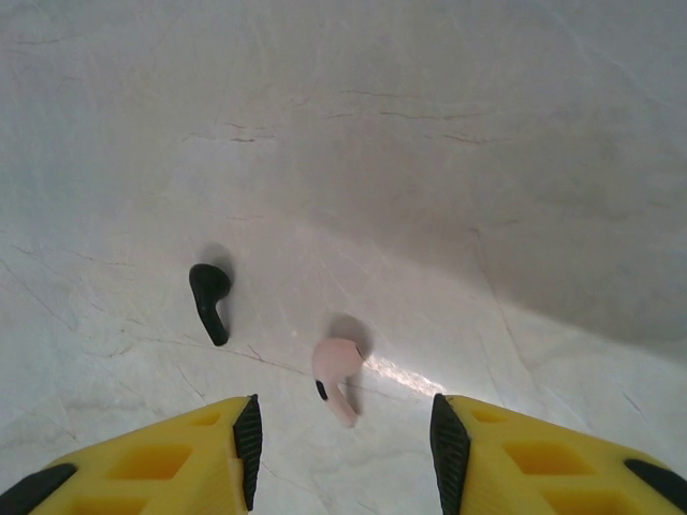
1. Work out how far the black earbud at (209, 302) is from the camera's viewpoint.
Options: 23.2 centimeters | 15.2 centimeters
15.2 centimeters
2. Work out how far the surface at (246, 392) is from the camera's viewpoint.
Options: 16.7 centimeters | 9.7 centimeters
16.7 centimeters
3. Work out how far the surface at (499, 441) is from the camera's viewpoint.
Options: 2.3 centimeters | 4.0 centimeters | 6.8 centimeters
6.8 centimeters
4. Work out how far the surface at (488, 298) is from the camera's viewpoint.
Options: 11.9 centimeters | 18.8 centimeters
11.9 centimeters
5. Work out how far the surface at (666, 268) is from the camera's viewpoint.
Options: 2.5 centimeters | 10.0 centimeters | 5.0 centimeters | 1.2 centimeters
10.0 centimeters
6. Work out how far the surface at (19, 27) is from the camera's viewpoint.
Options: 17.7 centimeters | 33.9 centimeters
17.7 centimeters
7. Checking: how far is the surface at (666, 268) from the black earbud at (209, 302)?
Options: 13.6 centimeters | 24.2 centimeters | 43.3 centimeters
13.6 centimeters
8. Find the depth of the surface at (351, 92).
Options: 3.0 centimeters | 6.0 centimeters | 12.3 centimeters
12.3 centimeters
